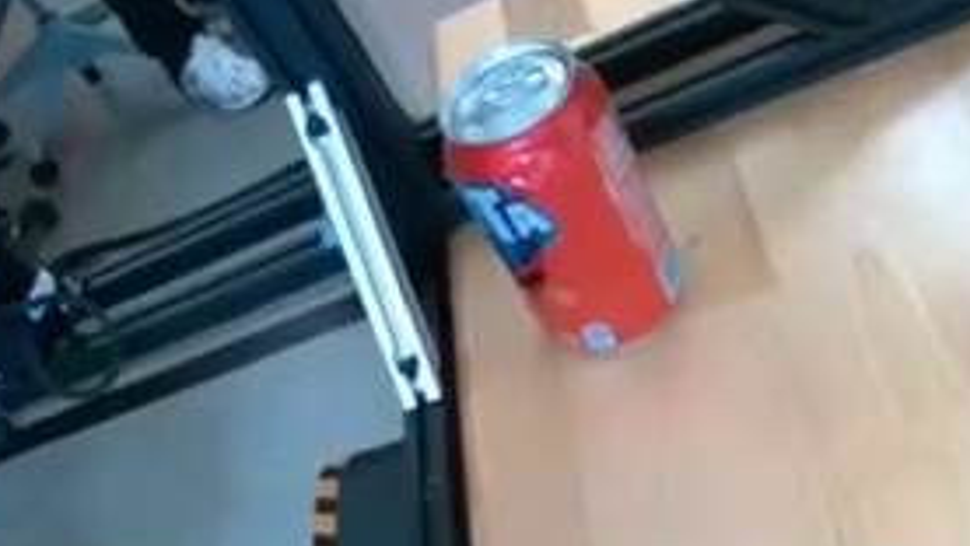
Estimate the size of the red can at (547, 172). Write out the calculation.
True size ~ 12.7 cm
Endpoints: (490, 57), (631, 339)
Size in pixels = sqrt((631 - 490)**2 + (339 - 57)**2) = 315 px
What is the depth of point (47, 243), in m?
2.591
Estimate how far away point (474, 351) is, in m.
0.529
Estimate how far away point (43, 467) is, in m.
2.099
